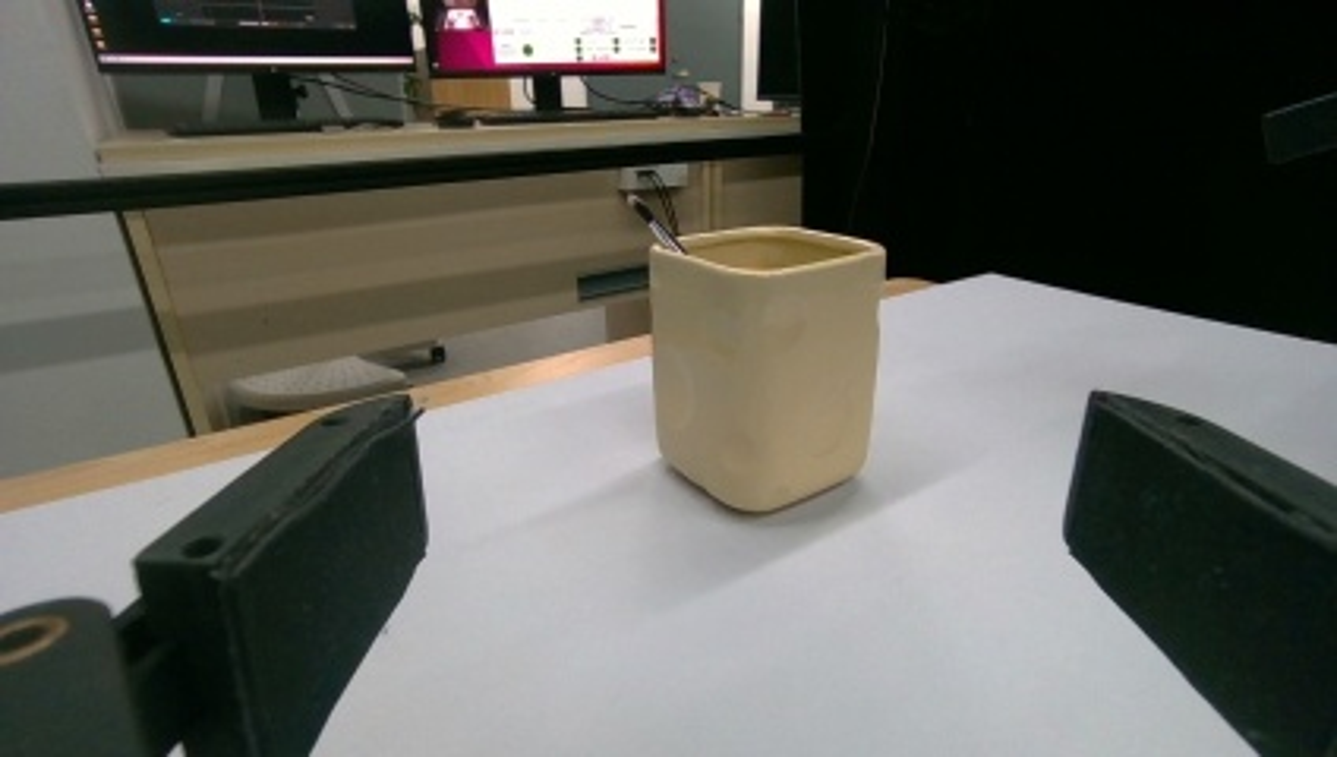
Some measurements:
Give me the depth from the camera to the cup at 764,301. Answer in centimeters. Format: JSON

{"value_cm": 25.6}

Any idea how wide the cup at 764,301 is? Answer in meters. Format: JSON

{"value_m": 0.097}

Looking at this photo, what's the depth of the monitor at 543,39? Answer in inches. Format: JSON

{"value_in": 65.9}

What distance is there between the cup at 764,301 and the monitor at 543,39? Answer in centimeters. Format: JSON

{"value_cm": 166.8}

